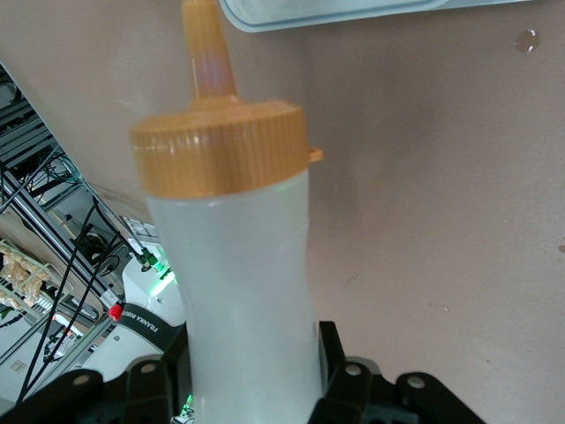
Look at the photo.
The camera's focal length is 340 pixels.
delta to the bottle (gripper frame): 0.1 inches left, 3.2 inches up and 3.1 inches back
